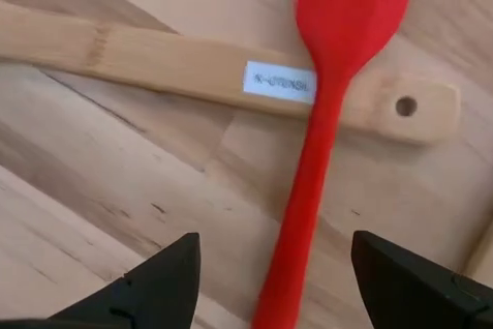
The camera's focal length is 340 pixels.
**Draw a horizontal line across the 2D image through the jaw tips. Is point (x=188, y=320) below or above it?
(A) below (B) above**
A

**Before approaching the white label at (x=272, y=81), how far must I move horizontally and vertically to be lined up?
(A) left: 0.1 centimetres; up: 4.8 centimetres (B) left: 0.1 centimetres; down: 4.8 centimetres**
A

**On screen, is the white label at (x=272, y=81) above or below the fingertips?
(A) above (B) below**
A

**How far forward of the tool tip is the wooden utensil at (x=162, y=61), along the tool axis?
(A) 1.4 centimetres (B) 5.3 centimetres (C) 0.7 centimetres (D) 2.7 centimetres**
B

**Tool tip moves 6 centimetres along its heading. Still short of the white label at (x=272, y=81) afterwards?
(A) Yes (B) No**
B

